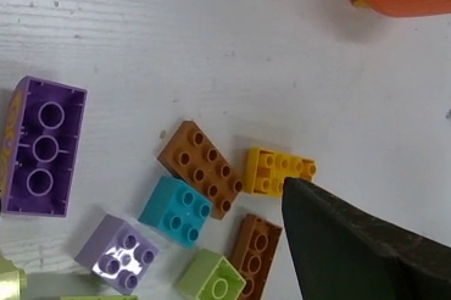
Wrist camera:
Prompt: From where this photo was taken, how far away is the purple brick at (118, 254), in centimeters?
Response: 25.6

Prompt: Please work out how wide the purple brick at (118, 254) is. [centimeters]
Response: 3.5

